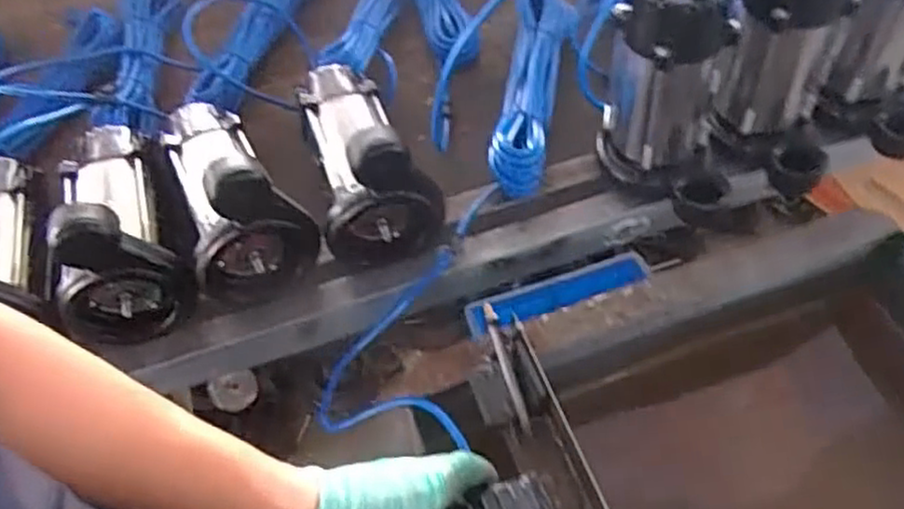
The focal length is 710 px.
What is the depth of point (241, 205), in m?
0.675
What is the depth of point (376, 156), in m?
0.709
